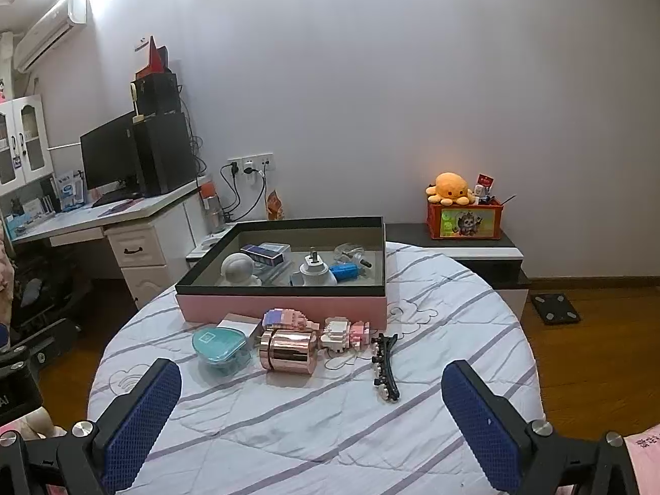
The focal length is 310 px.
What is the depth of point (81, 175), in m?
1.695
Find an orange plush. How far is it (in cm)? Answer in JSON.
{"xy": [448, 191], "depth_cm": 117.6}
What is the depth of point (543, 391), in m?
0.907
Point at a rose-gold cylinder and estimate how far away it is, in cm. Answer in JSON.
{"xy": [290, 351], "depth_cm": 30.5}
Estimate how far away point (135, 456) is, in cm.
6.9
